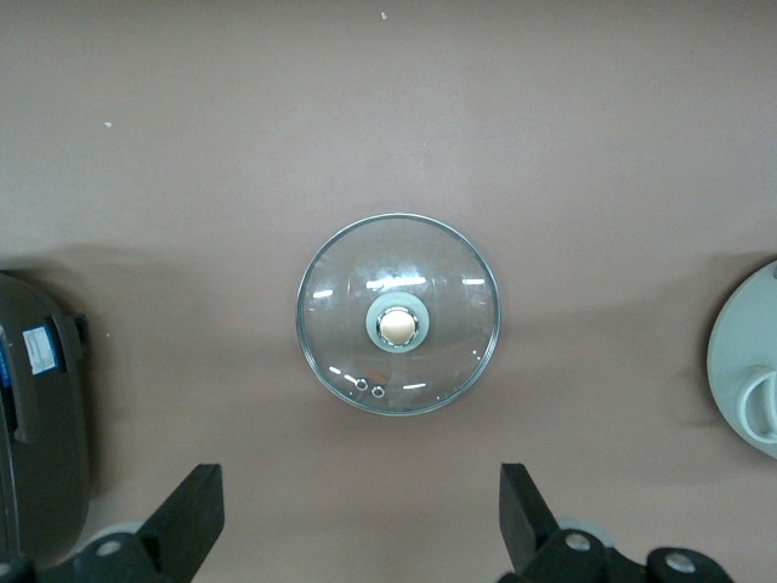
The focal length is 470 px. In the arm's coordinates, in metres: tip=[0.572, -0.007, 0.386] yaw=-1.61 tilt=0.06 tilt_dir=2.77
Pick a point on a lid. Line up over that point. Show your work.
Lid: pixel (397, 300)
Where the gripper would land: (390, 302)
Error right in the image ≈ 0.009 m
Error up in the image ≈ 0.001 m
Image right, in the arm's axes = (cos(yaw), sin(yaw)) = (cos(-1.61), sin(-1.61)) = (-0.039, -0.999)
Image up, in the arm's axes = (-sin(yaw), cos(yaw)) = (0.999, -0.039)
Move = error right · image right + error up · image up = 0.009 · (-0.039, -0.999) + 0.001 · (0.999, -0.039) = (0.001, -0.009) m
New position = tip + move = (0.572, -0.007) + (0.001, -0.009) = (0.573, -0.016) m
Distance to move = √(0.001² + (-0.009)²) = 0.009 m
Lined up already (within 0.02 m)? 0.009 < 0.02, so yes
